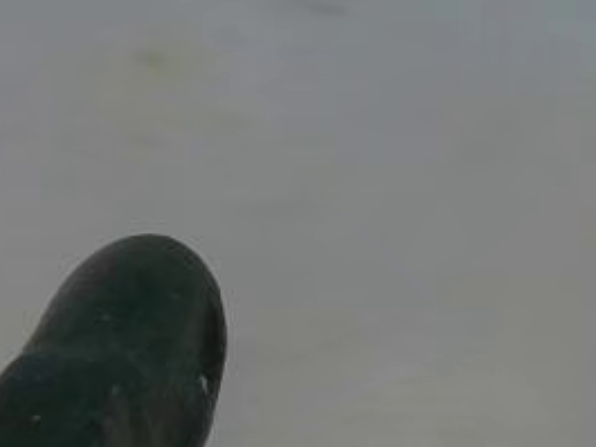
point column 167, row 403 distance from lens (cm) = 8
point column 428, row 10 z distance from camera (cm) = 39
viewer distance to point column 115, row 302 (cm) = 9
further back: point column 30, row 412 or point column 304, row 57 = point column 304, row 57
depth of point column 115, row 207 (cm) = 46
